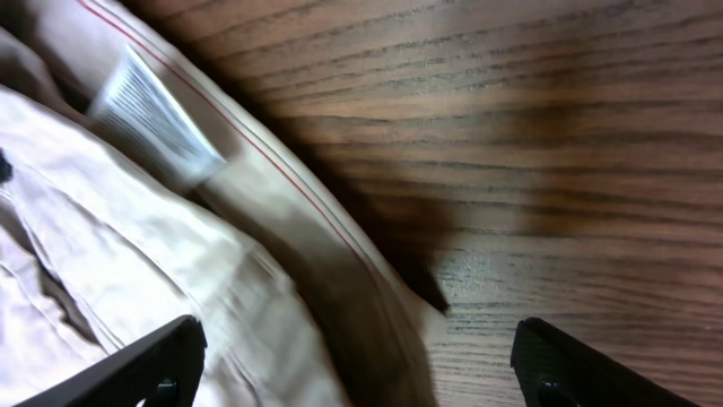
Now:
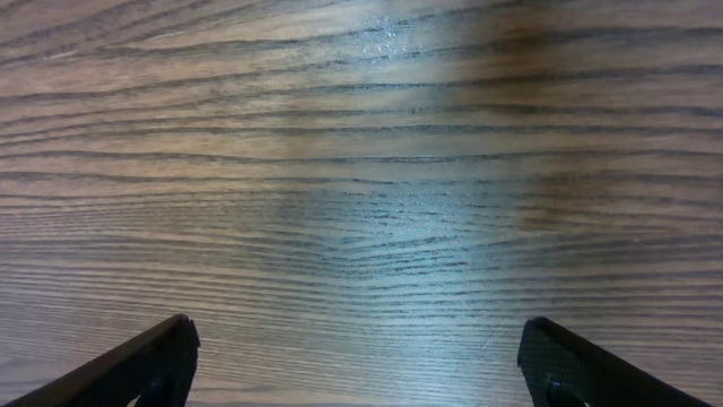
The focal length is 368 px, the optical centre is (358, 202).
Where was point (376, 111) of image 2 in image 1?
[454, 185]
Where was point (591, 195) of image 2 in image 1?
[660, 279]
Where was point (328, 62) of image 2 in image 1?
[414, 141]
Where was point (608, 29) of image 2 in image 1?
[685, 134]
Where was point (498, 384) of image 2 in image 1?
out of view
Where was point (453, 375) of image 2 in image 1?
out of view
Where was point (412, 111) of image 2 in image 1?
[489, 188]
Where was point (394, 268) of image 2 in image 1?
[455, 327]
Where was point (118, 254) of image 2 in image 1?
hidden
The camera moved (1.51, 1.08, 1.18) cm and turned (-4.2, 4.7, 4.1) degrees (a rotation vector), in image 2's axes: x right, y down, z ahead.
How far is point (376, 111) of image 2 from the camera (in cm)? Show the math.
Match in image 1: (454, 185)
Lens distortion: small
Without the rotation = (454, 185) rotated by (4.2, -4.7, -4.1) degrees = (421, 153)
Disparity in x = 421 - 376 = 45 px
Pixels from centre = 421 - 358 = 63 px
Depth = (focal length * move right - pixels from centre * move ahead) / disparity = (368 * 1.51 - 63 * 1.18) / 45 = (555.68 - 74.34) / 45 = 481.34 / 45 = 10.7 cm
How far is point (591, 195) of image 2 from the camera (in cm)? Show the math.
Match in image 1: (660, 279)
Lens distortion: small
Without the rotation = (660, 279) rotated by (4.2, -4.7, -4.1) degrees = (613, 228)
Disparity in y = 228 - 195 = 33 px
Pixels from centre = 228 - 202 = 26 px
Depth = (focal length * move down - pixels from centre * move ahead) / disparity = (368 * 1.08 - 26 * 1.18) / 33 = (397.44 - 30.68) / 33 = 366.76 / 33 = 11.1 cm
